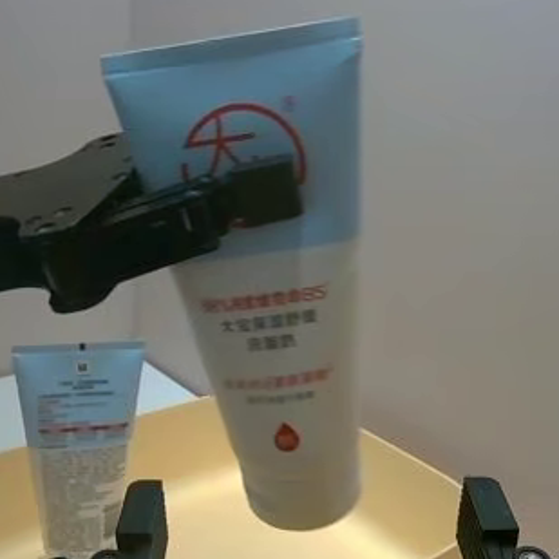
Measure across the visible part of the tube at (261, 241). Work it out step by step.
Real span ~ 17.3 cm
Opposite edges: (229, 38), (308, 528)
Span in pixels = sqrt((308 - 229)**2 + (528 - 38)**2) = 496 px
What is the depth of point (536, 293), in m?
0.435
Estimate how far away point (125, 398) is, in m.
0.434
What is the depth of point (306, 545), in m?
0.539
